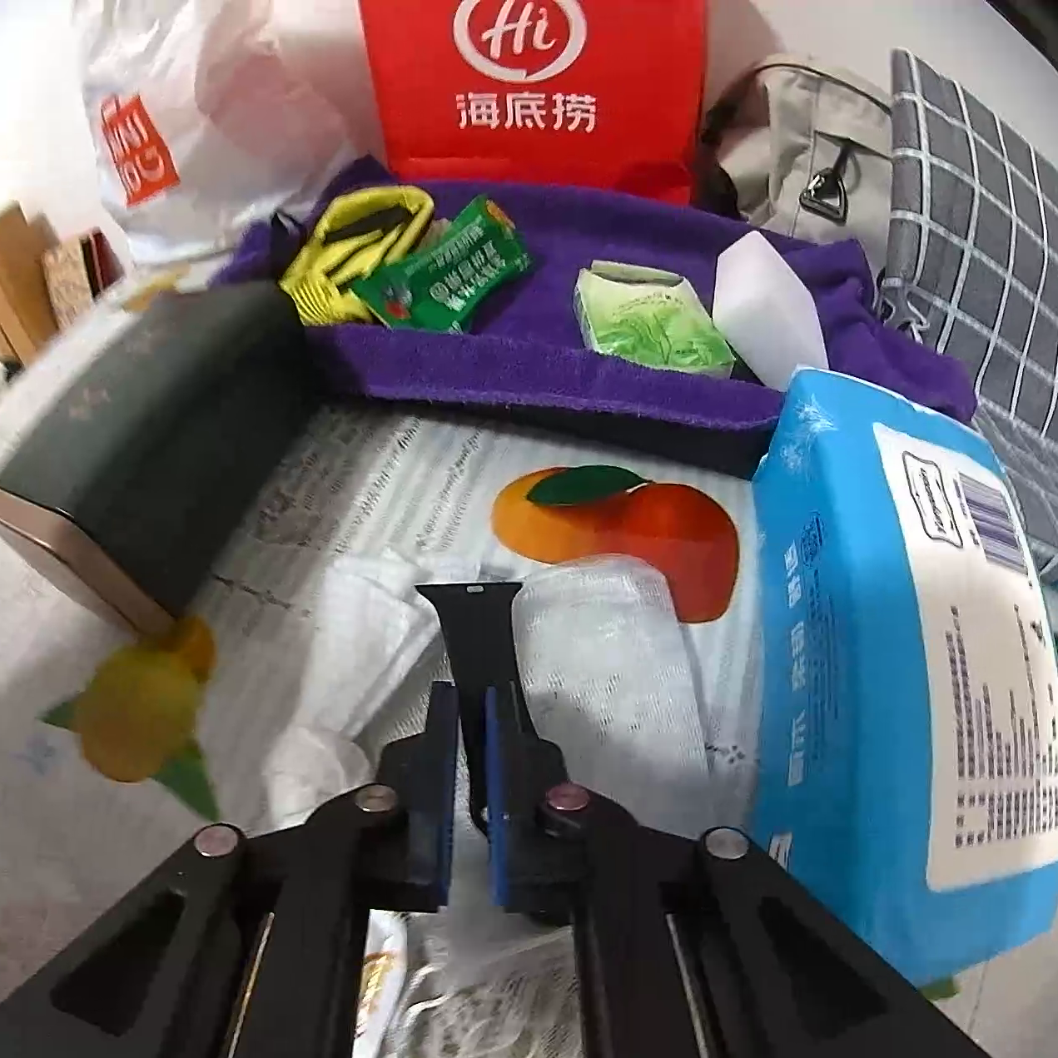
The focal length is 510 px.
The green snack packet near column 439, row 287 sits 212 mm from the camera.
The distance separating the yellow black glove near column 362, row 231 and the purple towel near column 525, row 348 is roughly 145 mm.
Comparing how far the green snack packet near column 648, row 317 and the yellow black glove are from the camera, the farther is the yellow black glove.
